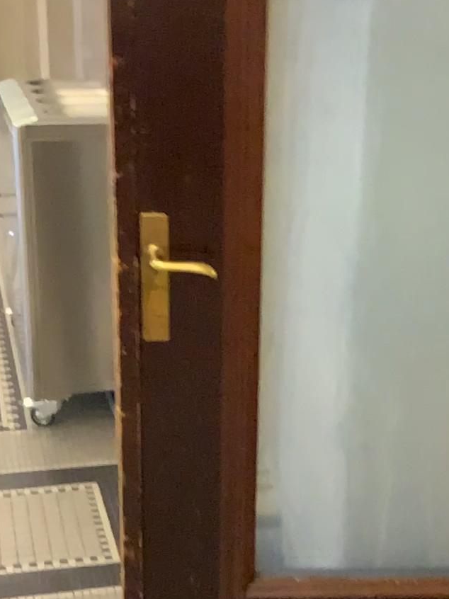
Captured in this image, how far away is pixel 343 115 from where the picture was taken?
91.5 inches

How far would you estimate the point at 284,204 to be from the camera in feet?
8.66

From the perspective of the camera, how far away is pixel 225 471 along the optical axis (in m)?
2.16

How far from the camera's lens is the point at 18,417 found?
3864 millimetres

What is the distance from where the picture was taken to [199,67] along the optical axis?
1966 mm

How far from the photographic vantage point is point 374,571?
2505mm

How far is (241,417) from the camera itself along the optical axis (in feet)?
6.98

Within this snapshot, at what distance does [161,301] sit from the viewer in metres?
2.04

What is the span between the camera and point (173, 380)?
210 centimetres

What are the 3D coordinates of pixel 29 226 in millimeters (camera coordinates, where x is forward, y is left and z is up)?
(3585, 610, 226)
